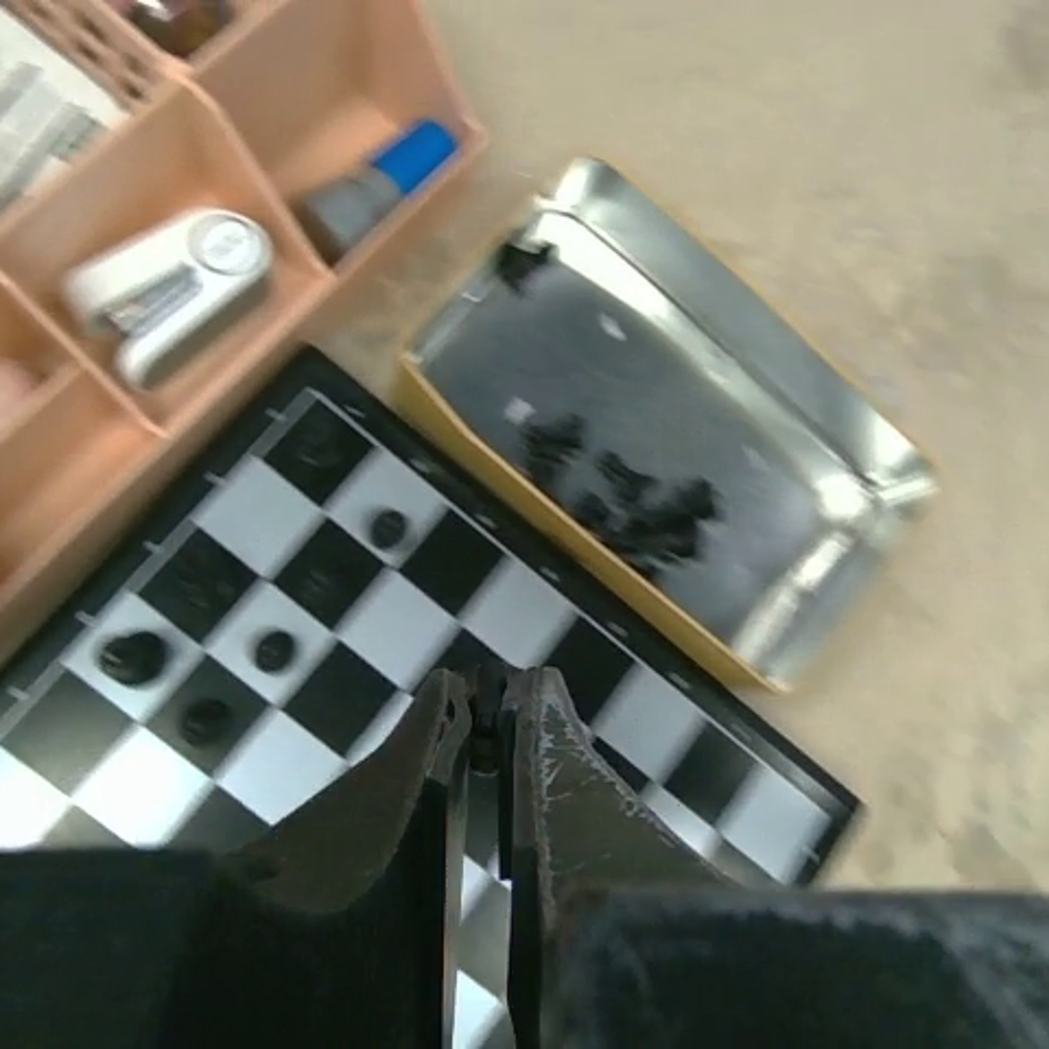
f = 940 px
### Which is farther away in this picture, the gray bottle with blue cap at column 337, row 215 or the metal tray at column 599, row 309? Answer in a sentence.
Comparing the gray bottle with blue cap at column 337, row 215 with the metal tray at column 599, row 309, the object at greater depth is the metal tray.

